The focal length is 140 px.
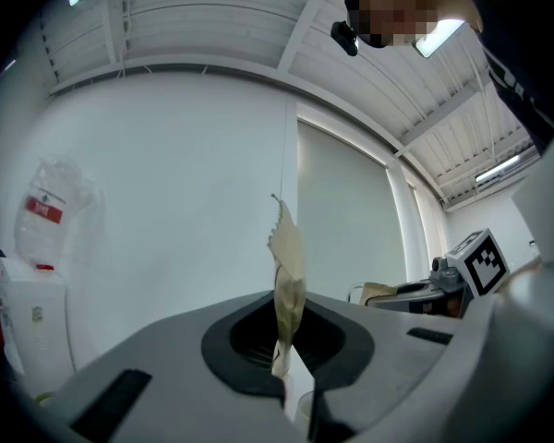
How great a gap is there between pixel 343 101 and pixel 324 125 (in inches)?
13.71

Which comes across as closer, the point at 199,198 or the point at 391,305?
the point at 391,305

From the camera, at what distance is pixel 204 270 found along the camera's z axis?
0.47 m

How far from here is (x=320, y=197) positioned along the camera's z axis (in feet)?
3.37

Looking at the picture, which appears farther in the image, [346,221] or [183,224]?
[346,221]

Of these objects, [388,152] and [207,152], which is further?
[388,152]

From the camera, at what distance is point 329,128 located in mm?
1403

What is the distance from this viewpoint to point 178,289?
0.42 metres

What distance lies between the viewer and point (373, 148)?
152.6 cm

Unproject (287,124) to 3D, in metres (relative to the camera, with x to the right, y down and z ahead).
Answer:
(0.075, -0.747, 0.942)

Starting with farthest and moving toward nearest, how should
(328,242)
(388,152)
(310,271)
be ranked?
(388,152) > (328,242) > (310,271)

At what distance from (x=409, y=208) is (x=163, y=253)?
235.8cm

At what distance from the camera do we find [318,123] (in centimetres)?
135.6

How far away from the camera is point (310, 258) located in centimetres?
82.3

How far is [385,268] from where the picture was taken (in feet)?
3.42

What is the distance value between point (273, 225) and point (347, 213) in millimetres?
751

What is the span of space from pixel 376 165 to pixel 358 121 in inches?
26.08

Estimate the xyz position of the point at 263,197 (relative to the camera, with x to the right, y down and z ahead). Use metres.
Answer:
(-0.064, -0.112, 0.656)

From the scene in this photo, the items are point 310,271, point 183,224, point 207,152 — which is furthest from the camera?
point 310,271

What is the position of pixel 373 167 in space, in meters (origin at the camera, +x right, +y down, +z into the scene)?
(1.286, -0.732, 1.571)

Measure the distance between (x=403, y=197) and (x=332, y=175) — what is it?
1247mm

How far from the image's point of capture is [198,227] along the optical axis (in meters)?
0.52

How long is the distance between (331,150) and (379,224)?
90.2 cm
